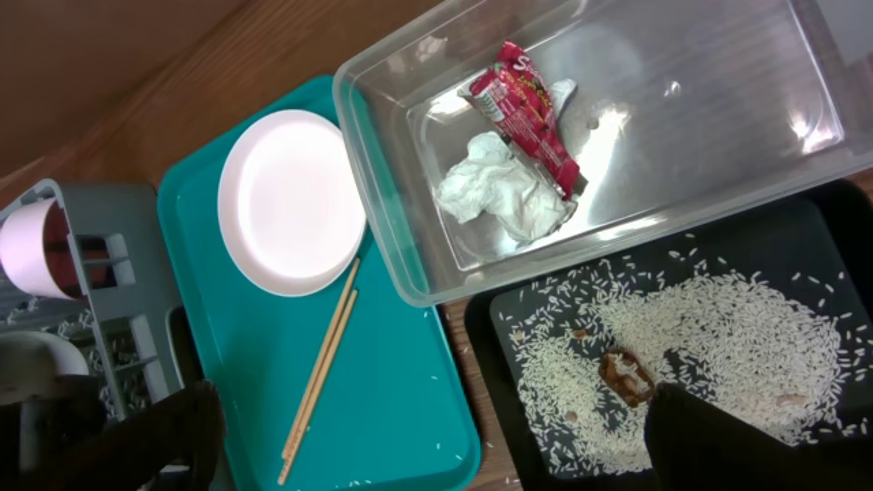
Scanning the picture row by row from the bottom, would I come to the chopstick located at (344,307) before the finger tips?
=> no
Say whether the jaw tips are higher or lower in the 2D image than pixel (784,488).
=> higher
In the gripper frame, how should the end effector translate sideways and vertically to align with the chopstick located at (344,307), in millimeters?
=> 90 left; 172 down
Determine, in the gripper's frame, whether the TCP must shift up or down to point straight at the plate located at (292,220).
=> down
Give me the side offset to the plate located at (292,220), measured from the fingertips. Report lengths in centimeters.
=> 14.9 left
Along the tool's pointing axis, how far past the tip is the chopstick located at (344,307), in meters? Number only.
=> 0.305
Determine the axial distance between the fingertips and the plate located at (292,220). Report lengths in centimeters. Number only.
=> 36.0
